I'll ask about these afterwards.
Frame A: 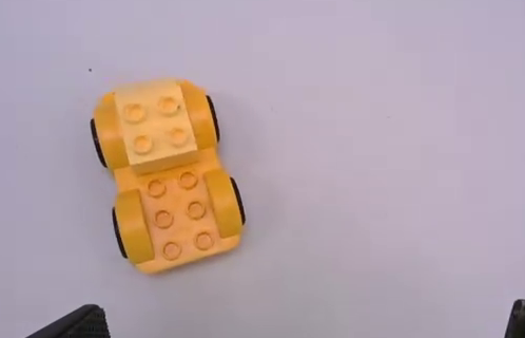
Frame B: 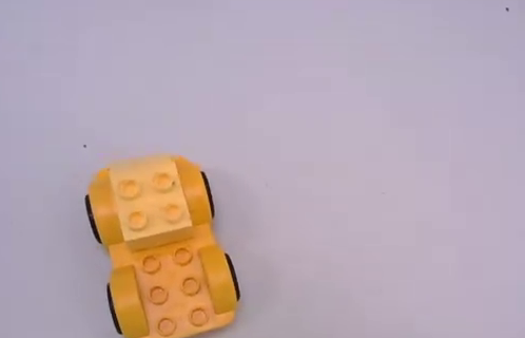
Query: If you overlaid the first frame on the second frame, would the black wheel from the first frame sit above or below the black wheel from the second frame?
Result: above
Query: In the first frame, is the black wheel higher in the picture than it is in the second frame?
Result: yes
